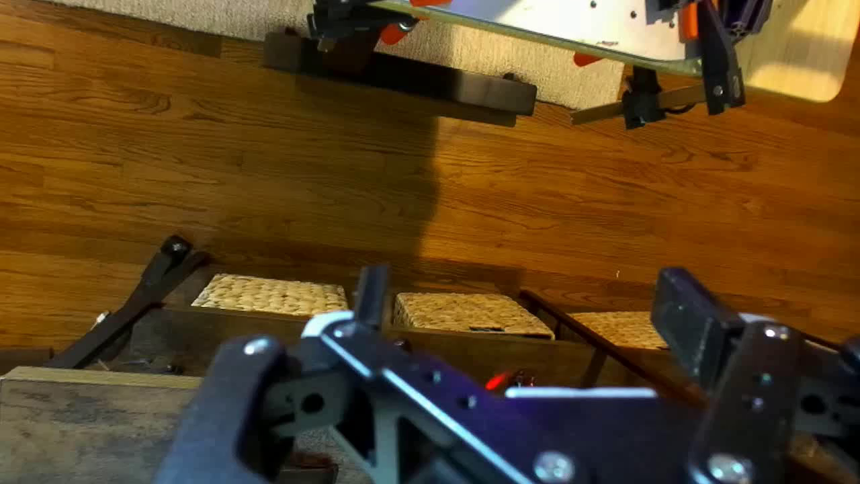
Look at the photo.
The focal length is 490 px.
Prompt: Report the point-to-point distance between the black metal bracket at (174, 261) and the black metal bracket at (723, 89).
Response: Straight-line distance, the black metal bracket at (174, 261) to the black metal bracket at (723, 89): 116.1cm.

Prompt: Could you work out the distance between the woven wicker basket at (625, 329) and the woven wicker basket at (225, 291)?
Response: The vector from the woven wicker basket at (625, 329) to the woven wicker basket at (225, 291) has a length of 99.0cm.

